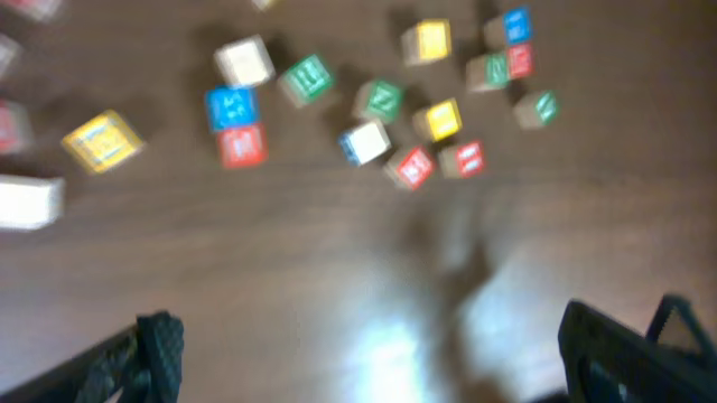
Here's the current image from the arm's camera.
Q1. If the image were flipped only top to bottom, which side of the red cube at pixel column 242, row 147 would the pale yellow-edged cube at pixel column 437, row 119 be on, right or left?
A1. right

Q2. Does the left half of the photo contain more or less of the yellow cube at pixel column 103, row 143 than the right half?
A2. more

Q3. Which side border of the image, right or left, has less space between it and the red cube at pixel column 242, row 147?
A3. left

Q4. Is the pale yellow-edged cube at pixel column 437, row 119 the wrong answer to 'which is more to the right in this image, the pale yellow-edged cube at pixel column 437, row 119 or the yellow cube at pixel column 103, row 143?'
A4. no

